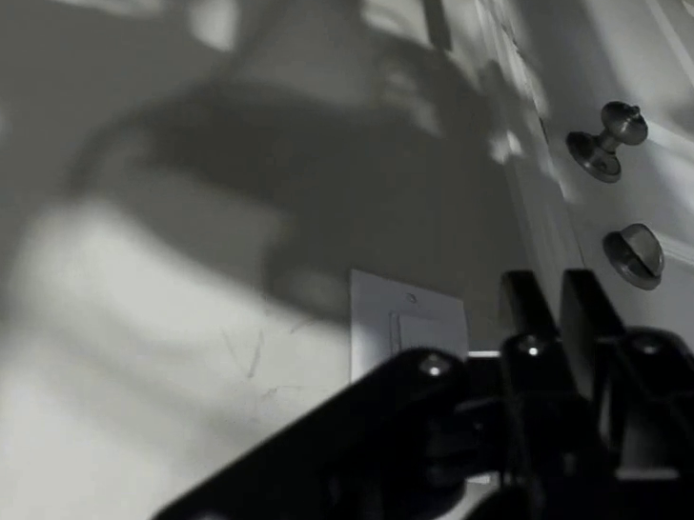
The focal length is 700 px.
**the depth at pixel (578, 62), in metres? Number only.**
0.796

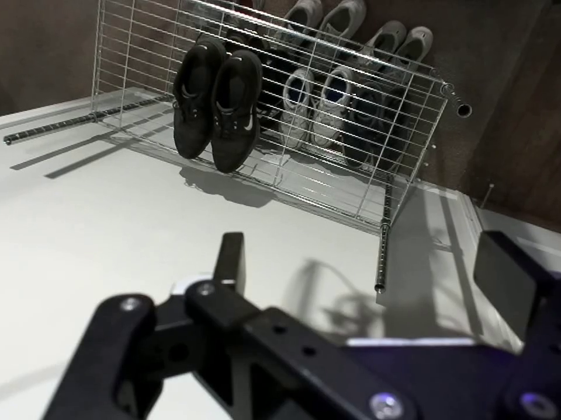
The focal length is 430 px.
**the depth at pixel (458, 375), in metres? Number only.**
0.087

